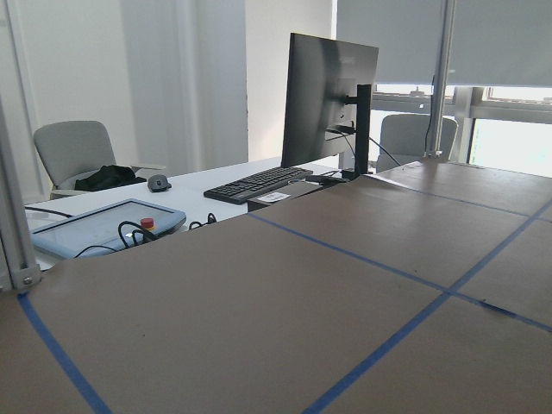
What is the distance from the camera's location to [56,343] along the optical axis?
0.41 meters

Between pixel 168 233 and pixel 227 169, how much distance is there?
0.65 m

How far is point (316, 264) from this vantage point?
582 mm

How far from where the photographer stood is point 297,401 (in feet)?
1.12

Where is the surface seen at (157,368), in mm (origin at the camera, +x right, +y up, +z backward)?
(-111, -150, -376)

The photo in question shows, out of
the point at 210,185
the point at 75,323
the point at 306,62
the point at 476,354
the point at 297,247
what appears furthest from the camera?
the point at 210,185

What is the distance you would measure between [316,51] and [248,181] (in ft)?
1.55

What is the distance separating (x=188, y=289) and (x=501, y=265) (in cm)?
45.0

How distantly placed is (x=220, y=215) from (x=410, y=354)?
715 mm

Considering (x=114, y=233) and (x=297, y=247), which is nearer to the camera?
(x=297, y=247)

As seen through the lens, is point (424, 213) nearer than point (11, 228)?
No

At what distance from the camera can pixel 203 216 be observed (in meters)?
1.03

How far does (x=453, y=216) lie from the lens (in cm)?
78.3

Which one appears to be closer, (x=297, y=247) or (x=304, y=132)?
(x=297, y=247)

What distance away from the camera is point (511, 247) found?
2.125 feet

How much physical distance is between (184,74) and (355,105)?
1.47m

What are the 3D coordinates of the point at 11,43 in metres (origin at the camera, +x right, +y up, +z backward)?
(-1.292, 0.808, -1.944)

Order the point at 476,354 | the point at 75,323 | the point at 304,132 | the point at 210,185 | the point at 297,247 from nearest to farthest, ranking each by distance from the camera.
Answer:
the point at 476,354
the point at 75,323
the point at 297,247
the point at 304,132
the point at 210,185

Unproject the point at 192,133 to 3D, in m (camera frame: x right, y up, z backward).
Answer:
(-0.509, 0.462, -2.450)

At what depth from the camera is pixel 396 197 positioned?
0.89 m

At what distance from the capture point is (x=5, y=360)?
1.250 feet

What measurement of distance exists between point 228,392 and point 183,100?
2281mm

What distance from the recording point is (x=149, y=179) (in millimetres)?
1268
